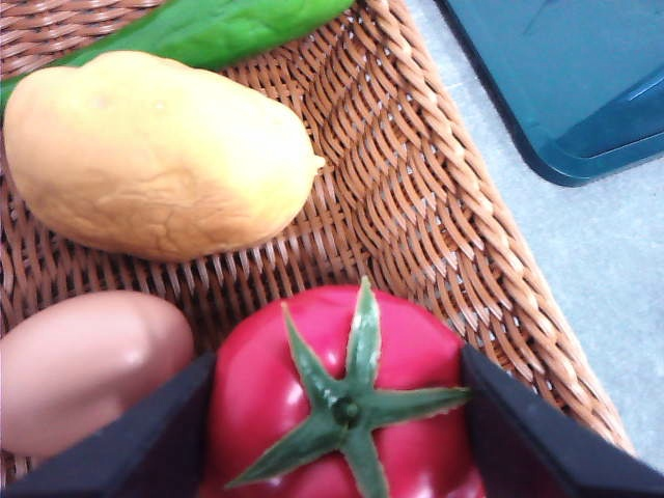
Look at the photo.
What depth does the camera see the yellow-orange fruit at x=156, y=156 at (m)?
About 0.137 meters from the camera.
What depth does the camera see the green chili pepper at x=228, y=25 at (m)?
About 0.174 meters from the camera.
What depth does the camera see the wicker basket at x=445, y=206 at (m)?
About 0.163 meters from the camera.
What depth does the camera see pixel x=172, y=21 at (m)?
About 0.177 meters from the camera.
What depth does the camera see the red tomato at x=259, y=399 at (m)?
About 0.091 meters from the camera.
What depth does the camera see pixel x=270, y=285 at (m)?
About 0.188 meters from the camera.
